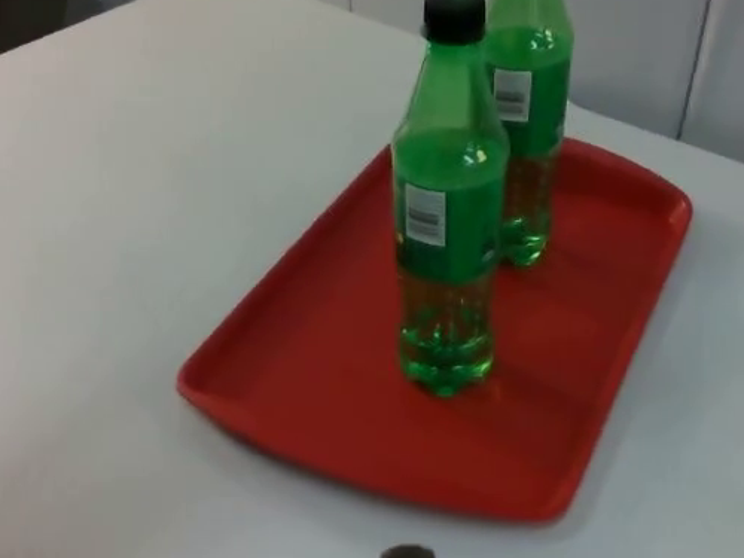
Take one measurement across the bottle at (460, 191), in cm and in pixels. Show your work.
Real size ≈ 5.7 cm
Opposite edges: (395, 191), (503, 191)
Apparent size = 503 − 395 = 108 px
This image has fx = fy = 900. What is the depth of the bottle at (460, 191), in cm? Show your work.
Distance = focal length × real size / apparent size = 900 × 5.7 / 108 = 47.5 cm
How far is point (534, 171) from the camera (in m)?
0.607
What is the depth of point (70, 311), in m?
0.634
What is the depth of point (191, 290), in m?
0.650
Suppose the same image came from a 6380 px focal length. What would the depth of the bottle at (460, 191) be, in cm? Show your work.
Distance = focal length × real size / apparent size = 6380 × 5.7 / 108 = 336.7 cm
